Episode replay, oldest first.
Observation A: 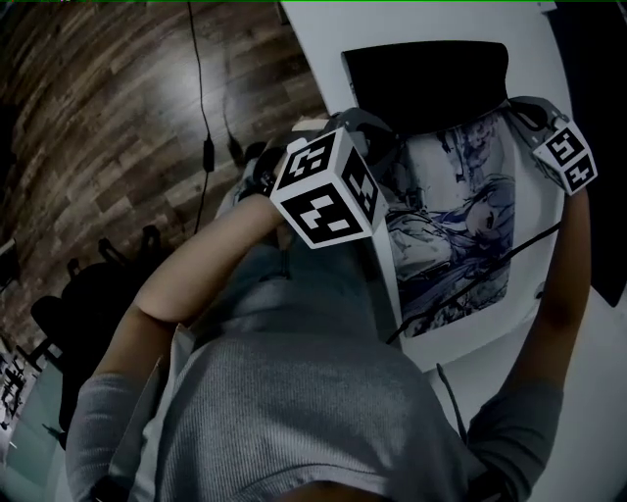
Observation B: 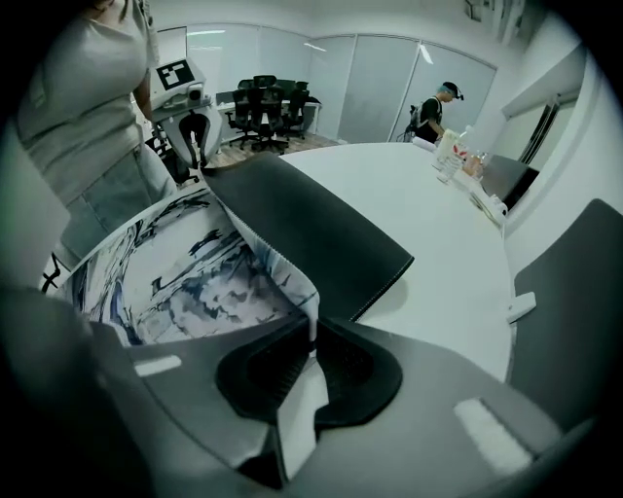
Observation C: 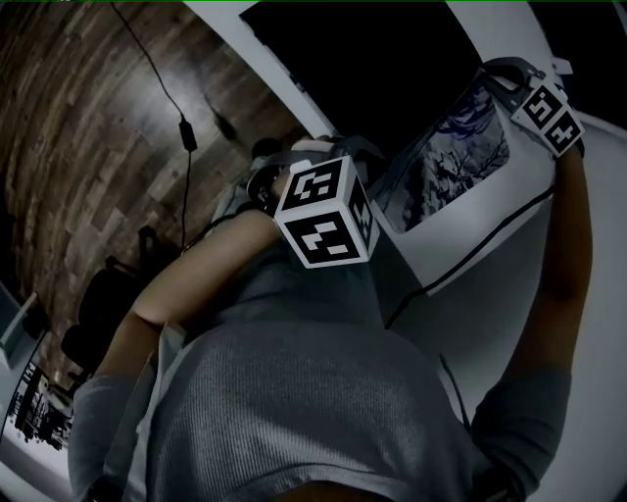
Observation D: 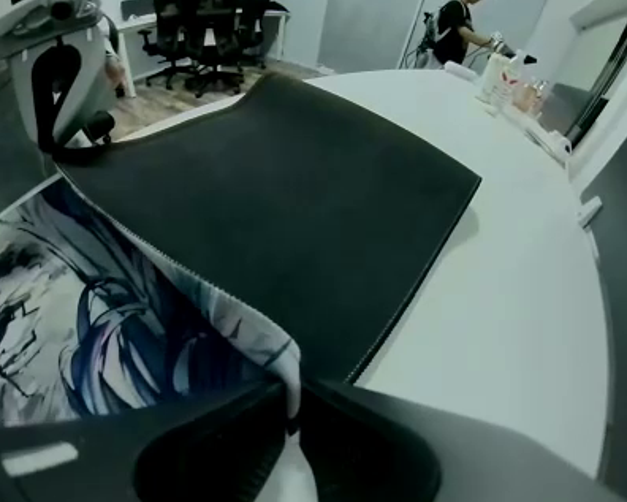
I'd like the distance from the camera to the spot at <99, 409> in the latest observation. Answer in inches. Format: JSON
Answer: {"answer_in": 3.9}
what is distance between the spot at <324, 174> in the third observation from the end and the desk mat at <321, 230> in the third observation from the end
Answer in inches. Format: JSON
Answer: {"answer_in": 6.9}
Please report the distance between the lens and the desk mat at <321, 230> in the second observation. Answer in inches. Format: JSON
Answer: {"answer_in": 6.6}
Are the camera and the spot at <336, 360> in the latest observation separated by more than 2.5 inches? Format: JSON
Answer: {"answer": true}
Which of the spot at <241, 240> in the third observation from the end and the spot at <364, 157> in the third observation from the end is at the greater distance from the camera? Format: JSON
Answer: {"answer": "spot at <364, 157> in the third observation from the end"}
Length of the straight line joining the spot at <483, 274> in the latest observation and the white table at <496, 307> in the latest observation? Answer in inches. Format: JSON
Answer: {"answer_in": 1.2}
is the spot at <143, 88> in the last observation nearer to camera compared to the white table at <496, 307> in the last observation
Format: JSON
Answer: {"answer": false}
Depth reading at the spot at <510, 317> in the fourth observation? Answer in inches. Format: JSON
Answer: {"answer_in": 6.5}
